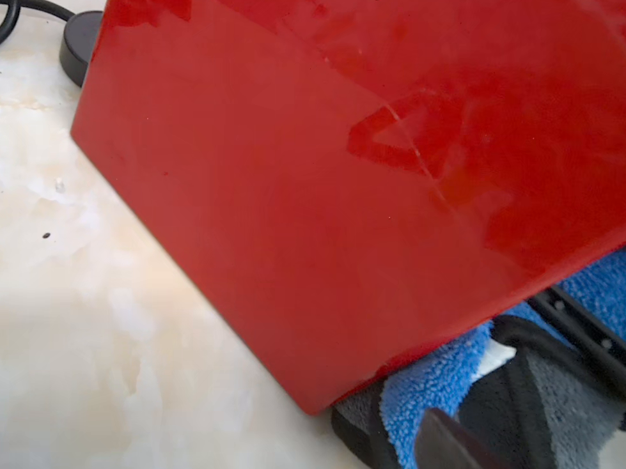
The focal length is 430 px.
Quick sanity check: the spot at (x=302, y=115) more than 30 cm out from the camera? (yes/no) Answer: no
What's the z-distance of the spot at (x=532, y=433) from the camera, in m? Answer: 0.169 m
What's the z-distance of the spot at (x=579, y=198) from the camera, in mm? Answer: 120 mm
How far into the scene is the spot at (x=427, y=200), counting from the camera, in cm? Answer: 13.7 cm
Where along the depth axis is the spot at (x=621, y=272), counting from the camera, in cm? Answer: 16.8 cm
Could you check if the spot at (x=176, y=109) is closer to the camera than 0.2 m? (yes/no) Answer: yes
